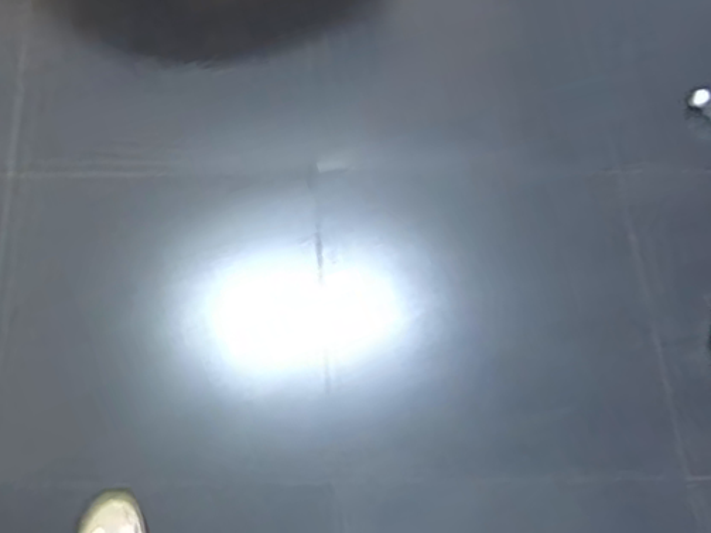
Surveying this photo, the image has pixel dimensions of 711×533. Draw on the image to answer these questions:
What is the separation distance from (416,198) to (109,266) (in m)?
0.560

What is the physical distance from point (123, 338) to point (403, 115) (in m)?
0.649

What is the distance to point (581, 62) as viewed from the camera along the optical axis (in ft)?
6.012

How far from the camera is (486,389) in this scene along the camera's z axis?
61.57 inches

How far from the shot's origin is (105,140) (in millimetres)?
1522

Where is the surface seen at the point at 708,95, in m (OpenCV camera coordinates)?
(0.643, -0.317, 1.722)

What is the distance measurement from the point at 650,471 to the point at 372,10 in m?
1.059

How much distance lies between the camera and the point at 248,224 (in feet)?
5.077

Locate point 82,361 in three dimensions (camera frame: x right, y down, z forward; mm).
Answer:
(-458, 159, 1415)

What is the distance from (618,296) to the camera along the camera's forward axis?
1.589 m

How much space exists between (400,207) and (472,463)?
465mm

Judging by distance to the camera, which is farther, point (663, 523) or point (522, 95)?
point (522, 95)

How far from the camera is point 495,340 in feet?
5.158

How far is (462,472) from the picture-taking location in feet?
5.100

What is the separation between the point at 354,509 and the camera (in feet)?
5.018

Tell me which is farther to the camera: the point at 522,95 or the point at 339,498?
the point at 522,95

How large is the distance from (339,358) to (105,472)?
450mm

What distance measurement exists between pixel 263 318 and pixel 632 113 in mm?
843

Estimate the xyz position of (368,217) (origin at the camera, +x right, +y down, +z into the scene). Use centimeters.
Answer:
(1.7, -9.0, 159.6)

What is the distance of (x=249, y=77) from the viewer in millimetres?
1622
